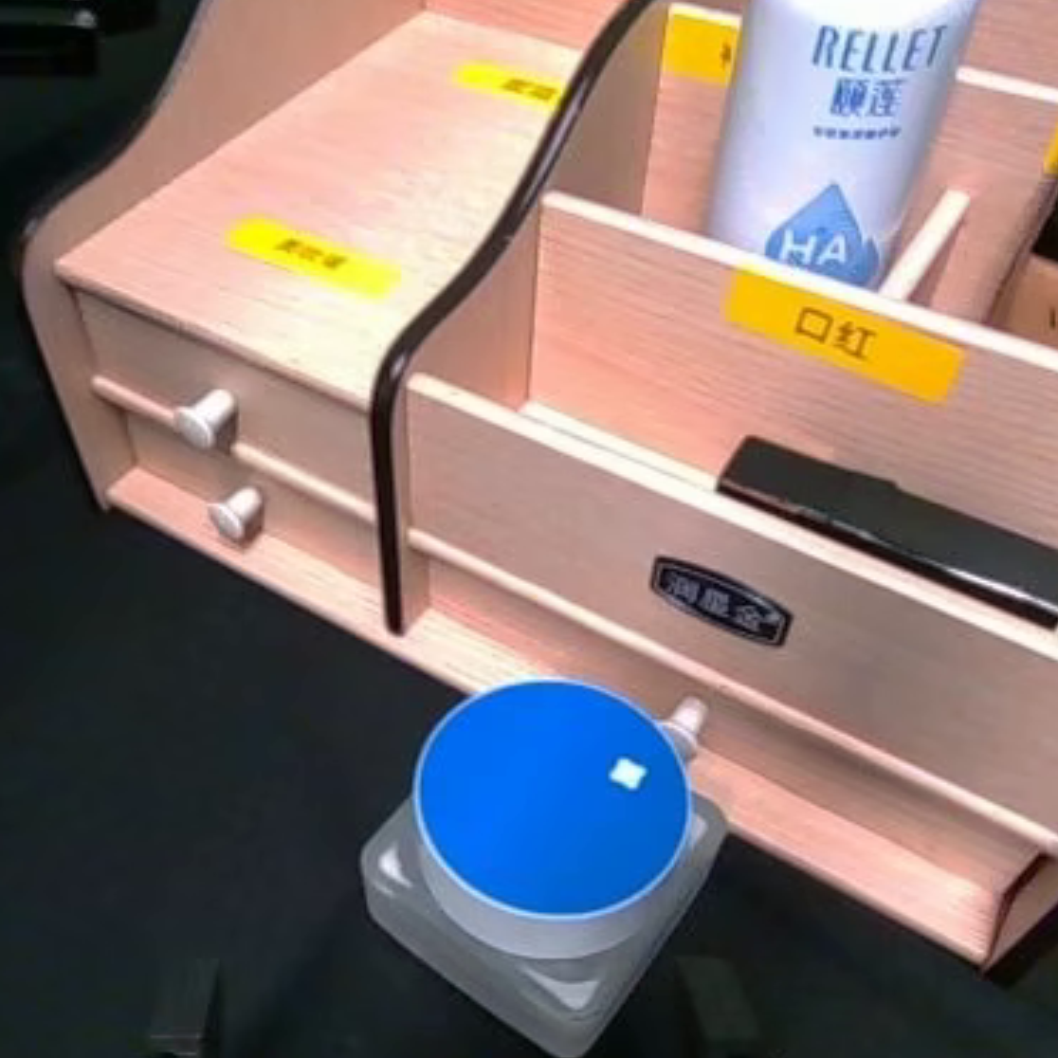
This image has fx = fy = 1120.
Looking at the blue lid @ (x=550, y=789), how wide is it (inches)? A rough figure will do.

2 inches

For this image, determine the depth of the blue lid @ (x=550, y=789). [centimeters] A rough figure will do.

22 centimeters

